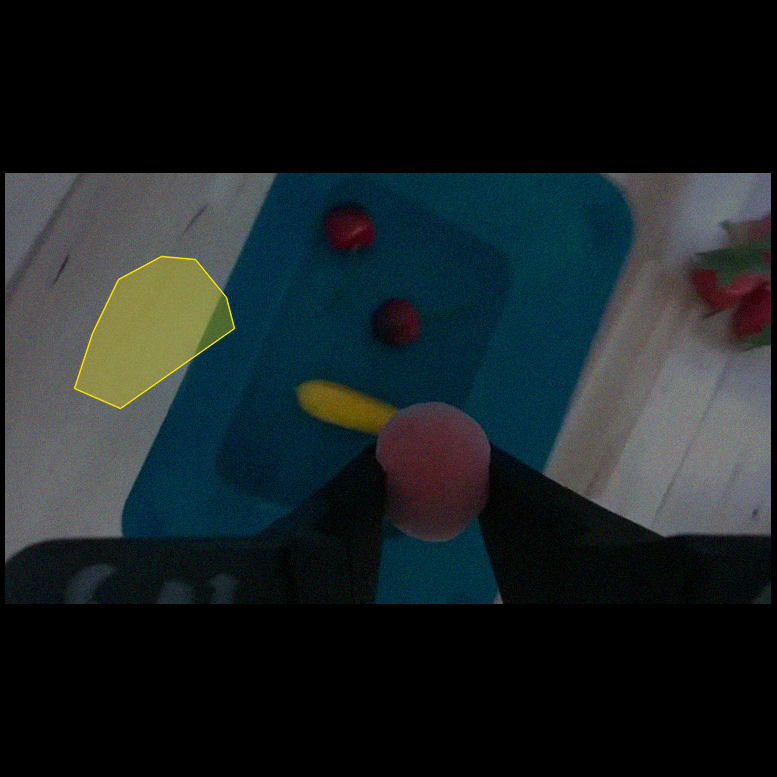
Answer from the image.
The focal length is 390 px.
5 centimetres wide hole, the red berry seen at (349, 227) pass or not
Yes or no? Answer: Yes.
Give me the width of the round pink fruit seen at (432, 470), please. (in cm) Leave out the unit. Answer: 2.4
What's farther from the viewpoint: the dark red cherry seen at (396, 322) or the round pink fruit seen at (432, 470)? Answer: dark red cherry
